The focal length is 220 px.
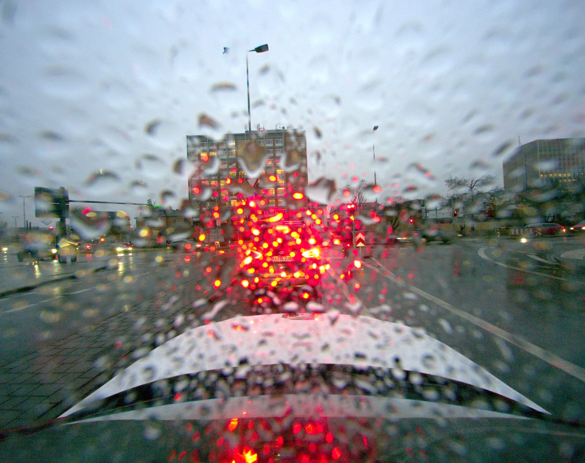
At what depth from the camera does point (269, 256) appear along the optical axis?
4853 mm

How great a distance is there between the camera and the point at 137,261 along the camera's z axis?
51.8m

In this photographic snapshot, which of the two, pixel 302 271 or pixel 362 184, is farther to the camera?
pixel 362 184

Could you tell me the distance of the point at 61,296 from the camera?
19.9 ft

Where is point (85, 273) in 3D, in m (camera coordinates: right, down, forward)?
(-10.23, 2.08, 10.59)

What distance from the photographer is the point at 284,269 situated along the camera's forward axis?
475 cm

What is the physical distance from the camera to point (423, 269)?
814 cm

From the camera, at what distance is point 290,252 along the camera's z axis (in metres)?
4.86

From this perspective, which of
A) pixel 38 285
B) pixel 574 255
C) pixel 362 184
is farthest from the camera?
pixel 362 184

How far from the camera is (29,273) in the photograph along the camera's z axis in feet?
39.8

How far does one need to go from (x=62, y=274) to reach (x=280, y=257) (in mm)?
13024

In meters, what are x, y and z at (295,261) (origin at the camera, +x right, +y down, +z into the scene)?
(-0.02, 0.69, 4.82)

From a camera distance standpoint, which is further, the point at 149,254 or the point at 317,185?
the point at 149,254

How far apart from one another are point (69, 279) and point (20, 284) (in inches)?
53.1

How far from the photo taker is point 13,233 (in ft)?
167

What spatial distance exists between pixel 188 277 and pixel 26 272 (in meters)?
12.7

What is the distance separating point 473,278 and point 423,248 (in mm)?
8845

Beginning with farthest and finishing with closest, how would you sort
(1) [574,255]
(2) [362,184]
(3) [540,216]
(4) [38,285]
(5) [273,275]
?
(3) [540,216] > (2) [362,184] > (1) [574,255] > (4) [38,285] > (5) [273,275]

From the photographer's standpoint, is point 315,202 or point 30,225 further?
point 30,225

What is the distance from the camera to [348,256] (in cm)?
1243

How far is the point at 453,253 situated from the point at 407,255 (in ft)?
8.87

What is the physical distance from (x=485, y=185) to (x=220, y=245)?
2036 inches

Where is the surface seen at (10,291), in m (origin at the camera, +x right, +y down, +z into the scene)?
(-9.22, 1.94, 7.05)
